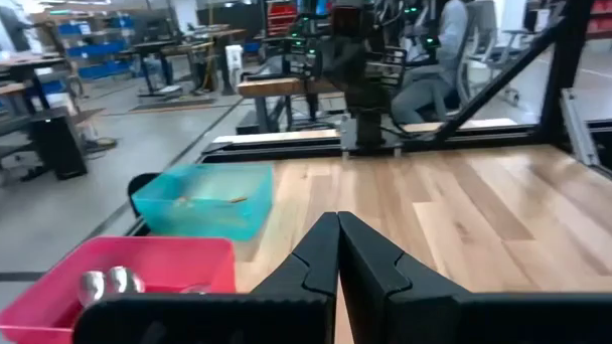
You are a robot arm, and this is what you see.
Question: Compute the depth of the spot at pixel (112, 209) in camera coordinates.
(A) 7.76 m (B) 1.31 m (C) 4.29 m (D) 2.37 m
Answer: (D) 2.37 m

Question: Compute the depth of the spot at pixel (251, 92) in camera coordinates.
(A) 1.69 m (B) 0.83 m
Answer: (A) 1.69 m

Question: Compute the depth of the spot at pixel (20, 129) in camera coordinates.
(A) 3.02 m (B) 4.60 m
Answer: (A) 3.02 m

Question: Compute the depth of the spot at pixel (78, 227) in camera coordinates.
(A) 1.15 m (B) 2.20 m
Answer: (B) 2.20 m

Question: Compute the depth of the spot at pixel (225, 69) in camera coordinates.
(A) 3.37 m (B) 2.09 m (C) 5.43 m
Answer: (C) 5.43 m

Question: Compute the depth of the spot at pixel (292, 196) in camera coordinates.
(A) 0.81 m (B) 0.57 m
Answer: (B) 0.57 m

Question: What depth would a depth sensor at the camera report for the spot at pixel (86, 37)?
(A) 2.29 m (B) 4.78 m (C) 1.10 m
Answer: (B) 4.78 m

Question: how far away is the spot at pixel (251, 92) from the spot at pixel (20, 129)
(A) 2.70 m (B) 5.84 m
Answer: (A) 2.70 m

